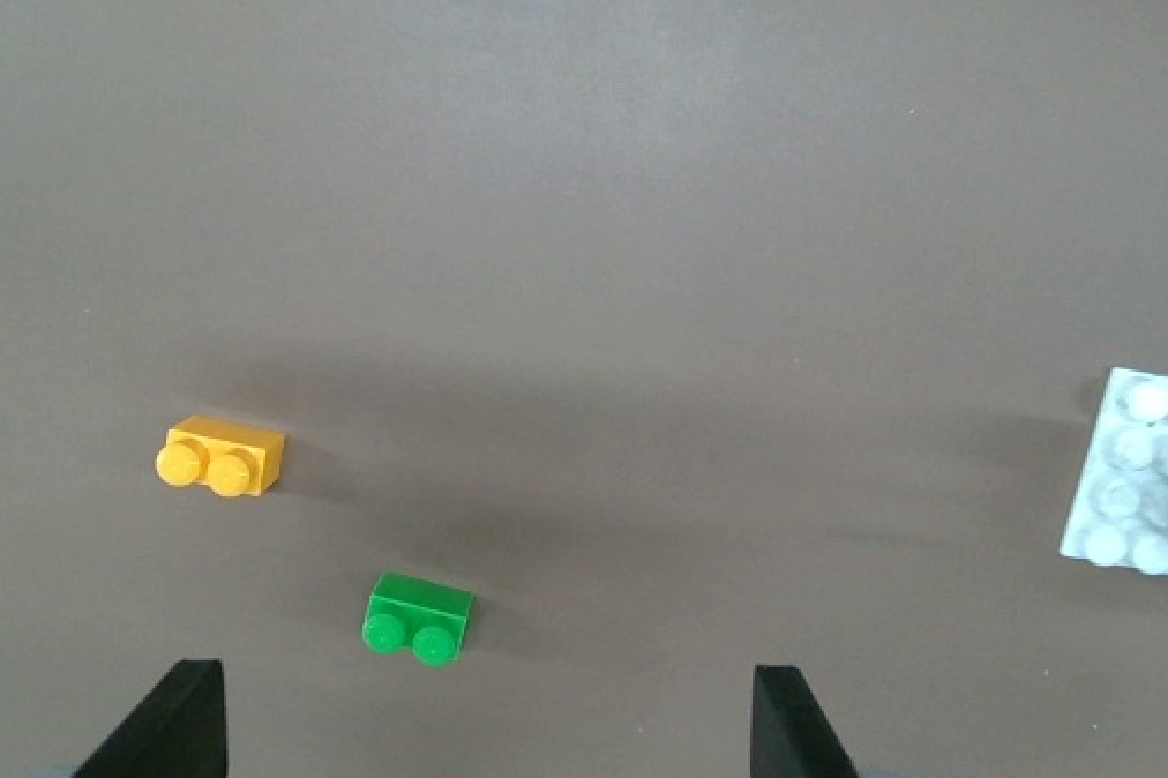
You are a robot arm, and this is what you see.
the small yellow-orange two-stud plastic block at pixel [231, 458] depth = 53.8 cm
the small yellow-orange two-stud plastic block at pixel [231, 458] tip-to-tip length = 6.9 cm
